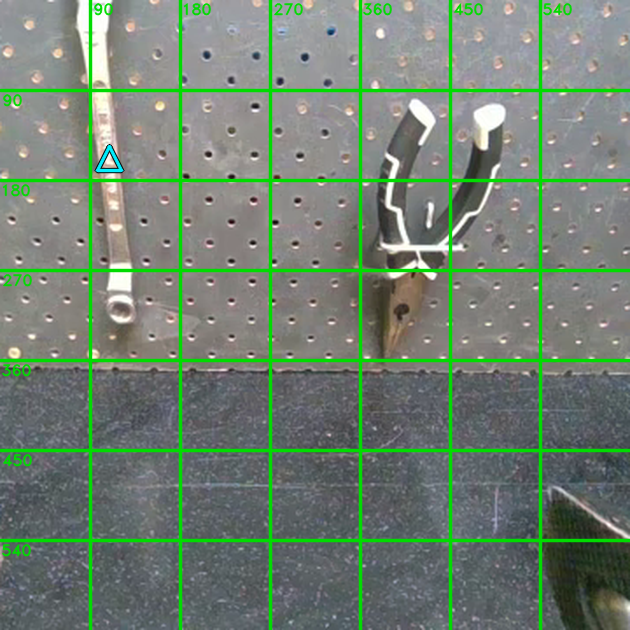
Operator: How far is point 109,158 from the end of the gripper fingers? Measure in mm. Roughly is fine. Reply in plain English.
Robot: Distance from the fingertips to point 109,158: 256 millimetres.
